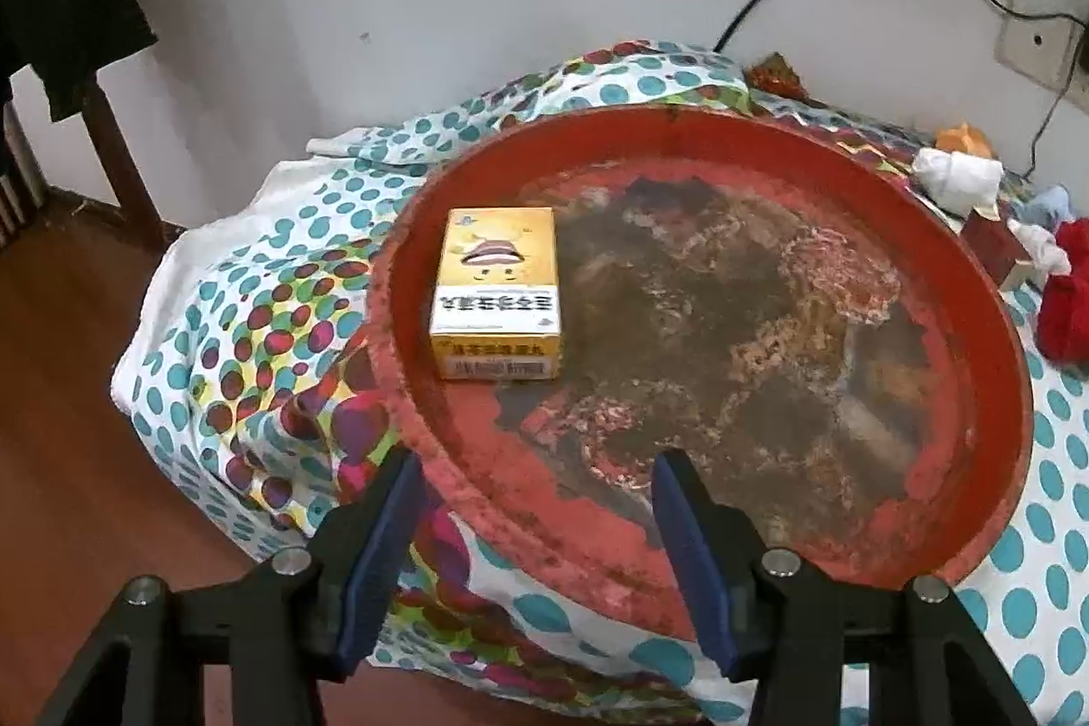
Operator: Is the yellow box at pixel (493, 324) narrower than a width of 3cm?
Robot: No
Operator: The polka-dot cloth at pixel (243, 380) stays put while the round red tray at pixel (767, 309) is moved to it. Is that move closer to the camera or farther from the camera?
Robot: Farther
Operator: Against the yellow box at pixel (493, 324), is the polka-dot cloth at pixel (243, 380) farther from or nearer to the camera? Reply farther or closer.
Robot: Farther
